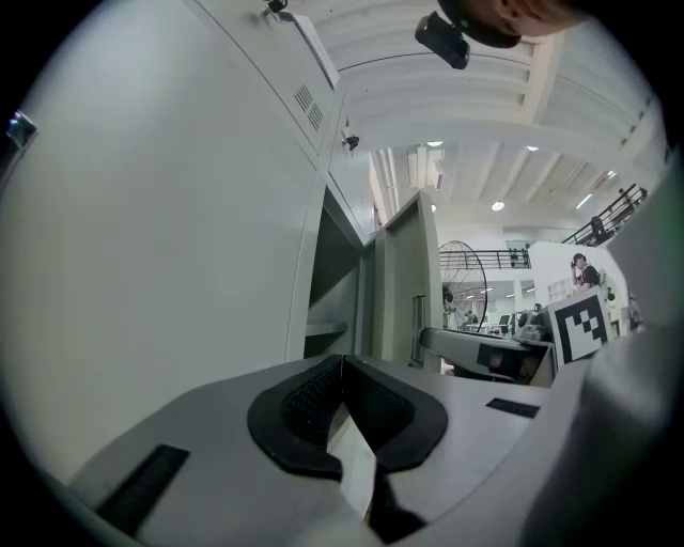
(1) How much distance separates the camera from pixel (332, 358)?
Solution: 3.8 inches
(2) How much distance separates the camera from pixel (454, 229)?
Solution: 194.3 inches
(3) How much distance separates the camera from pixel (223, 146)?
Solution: 3.1 inches
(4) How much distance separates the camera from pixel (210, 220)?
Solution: 3.1 inches
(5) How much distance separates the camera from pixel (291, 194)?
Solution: 6.1 inches
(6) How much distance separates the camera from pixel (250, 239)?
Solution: 4.4 inches
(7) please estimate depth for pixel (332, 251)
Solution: 19.6 inches
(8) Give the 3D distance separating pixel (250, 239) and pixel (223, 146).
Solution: 2.8 inches
